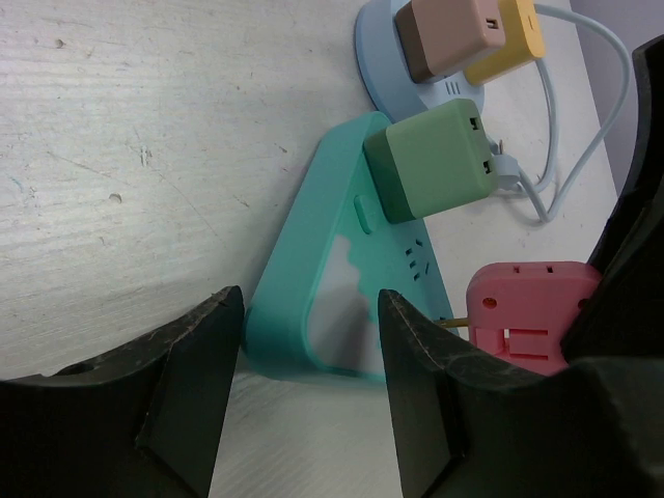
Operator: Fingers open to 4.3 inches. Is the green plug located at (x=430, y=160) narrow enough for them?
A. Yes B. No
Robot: A
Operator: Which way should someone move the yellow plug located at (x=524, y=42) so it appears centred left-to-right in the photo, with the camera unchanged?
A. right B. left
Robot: B
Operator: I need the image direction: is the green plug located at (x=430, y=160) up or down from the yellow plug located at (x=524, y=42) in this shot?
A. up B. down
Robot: B
